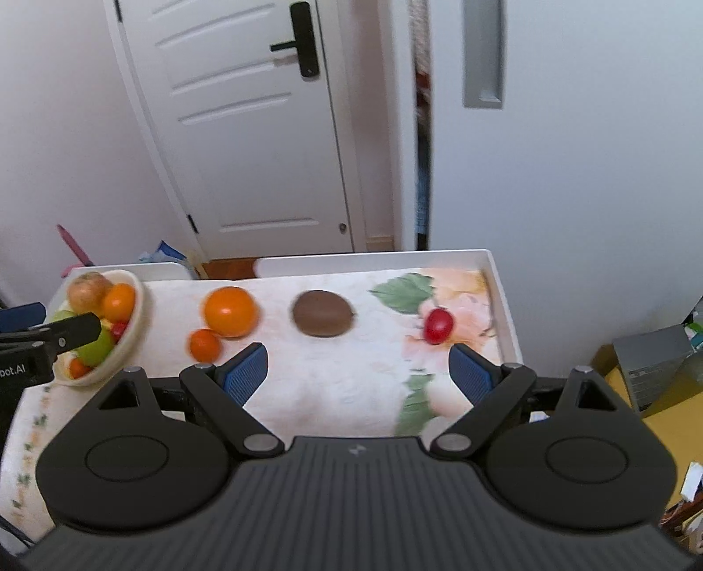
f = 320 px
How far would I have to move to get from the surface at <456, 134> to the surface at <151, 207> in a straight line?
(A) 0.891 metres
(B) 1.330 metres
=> B
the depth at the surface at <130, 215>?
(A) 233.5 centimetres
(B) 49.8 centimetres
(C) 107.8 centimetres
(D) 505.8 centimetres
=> C
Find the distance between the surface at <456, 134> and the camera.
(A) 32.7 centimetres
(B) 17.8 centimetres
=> A
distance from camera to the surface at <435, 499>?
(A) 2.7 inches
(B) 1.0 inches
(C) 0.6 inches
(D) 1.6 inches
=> D
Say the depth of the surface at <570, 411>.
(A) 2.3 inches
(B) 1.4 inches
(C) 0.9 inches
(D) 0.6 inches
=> A
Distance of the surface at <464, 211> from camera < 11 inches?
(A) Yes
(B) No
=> B
